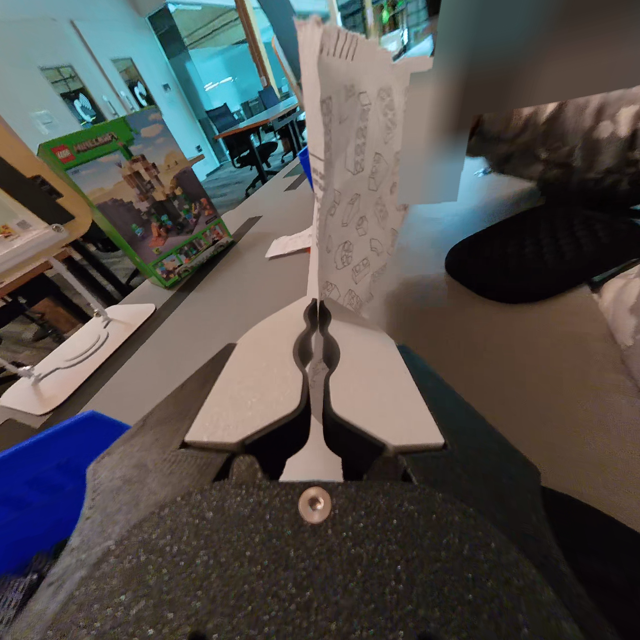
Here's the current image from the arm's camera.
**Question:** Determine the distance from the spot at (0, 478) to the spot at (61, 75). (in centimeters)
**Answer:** 583.2 cm

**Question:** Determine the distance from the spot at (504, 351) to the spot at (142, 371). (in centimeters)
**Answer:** 43.5 cm

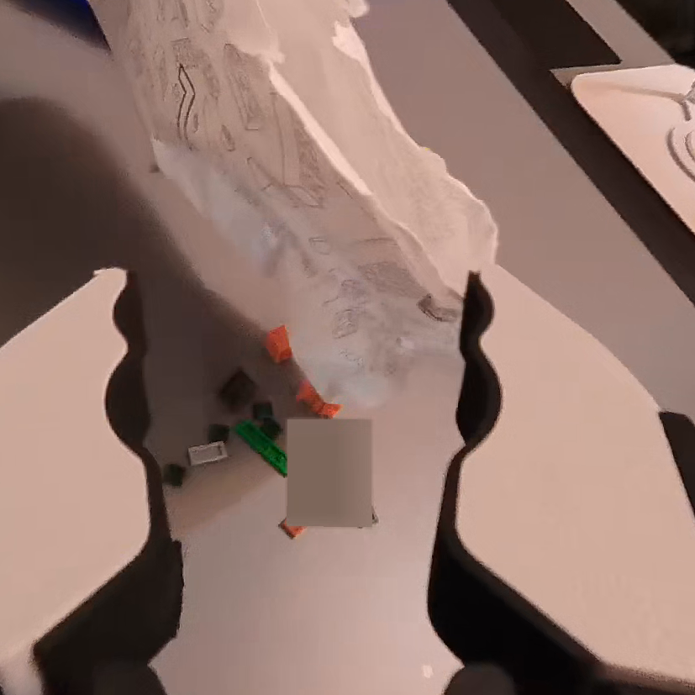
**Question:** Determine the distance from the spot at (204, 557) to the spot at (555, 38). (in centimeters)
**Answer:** 52.5 cm

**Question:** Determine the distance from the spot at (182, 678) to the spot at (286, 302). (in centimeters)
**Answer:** 15.4 cm

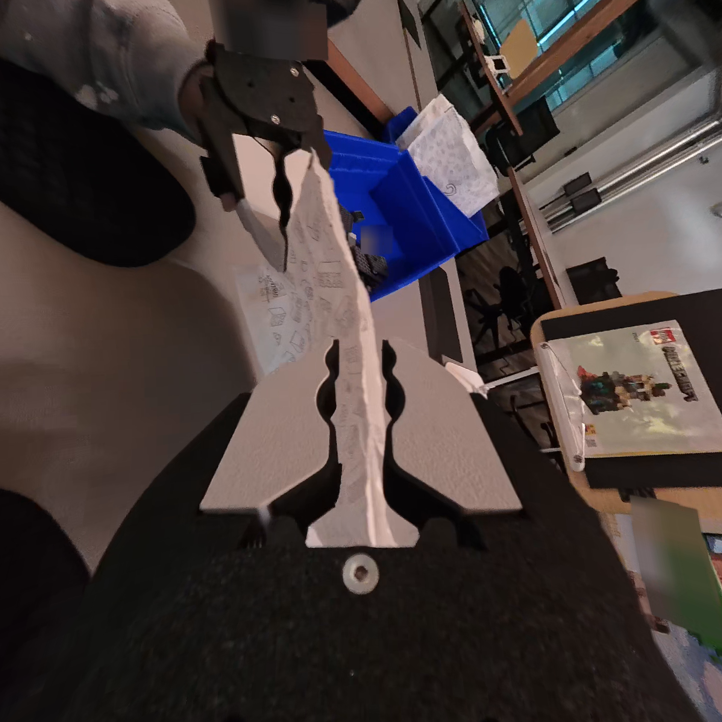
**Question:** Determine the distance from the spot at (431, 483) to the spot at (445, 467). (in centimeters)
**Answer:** 0.6 cm

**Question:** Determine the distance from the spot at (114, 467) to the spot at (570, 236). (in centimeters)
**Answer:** 575.8 cm

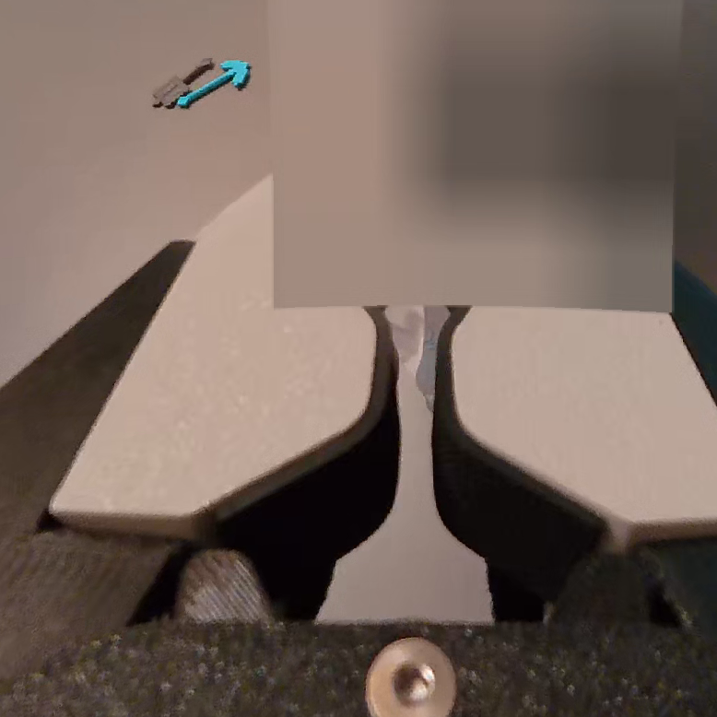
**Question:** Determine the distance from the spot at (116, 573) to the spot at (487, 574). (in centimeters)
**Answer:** 16.0 cm

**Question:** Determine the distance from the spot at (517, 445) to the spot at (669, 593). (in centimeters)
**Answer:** 1.7 cm

